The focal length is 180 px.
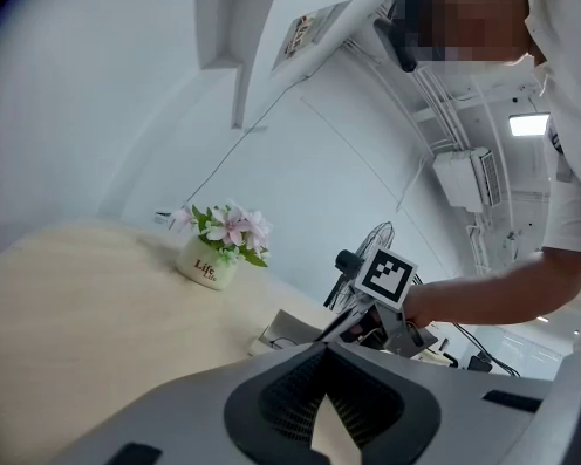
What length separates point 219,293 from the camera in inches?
13.92

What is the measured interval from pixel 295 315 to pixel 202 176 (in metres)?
1.333

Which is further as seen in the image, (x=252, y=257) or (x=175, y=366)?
(x=252, y=257)

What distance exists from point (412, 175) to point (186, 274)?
2708mm

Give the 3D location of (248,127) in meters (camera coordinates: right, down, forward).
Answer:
(-0.366, -0.886, 1.407)

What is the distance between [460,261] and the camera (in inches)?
111.15

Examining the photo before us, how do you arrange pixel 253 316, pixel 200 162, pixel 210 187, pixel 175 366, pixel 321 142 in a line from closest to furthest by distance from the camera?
pixel 175 366, pixel 253 316, pixel 200 162, pixel 210 187, pixel 321 142

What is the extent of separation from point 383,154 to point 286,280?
72.88 inches

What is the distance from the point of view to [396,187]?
6.532 feet

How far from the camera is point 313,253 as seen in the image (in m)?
1.742

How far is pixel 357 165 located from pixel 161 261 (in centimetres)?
193.9

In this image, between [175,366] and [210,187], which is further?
[210,187]

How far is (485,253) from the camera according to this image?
2.121 meters

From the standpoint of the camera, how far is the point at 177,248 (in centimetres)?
46.2

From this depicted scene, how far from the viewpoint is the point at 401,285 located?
6.81 inches

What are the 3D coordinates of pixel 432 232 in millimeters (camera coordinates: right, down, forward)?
(2303, -56, 2321)

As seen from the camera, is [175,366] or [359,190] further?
[359,190]

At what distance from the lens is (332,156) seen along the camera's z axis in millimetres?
1699

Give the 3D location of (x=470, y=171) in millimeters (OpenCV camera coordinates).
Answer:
(2193, -861, 1500)

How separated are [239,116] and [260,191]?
0.612 meters

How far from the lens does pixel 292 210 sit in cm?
163.8

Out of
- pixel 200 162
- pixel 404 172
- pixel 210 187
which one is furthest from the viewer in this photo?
pixel 404 172

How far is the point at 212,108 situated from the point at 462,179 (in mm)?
2827
